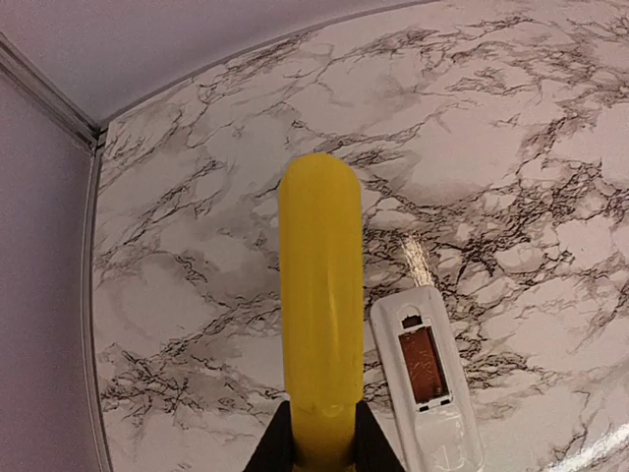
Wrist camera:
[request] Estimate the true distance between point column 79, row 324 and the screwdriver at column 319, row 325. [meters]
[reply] 0.39
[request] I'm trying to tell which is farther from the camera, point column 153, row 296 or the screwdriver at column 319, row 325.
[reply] point column 153, row 296
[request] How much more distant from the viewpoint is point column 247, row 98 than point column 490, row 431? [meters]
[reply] 0.15
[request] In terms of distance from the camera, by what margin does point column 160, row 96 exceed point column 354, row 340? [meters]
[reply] 0.30
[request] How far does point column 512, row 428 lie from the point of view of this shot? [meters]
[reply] 0.18
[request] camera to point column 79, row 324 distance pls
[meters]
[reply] 0.32
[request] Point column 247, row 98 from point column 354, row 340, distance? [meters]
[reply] 0.32
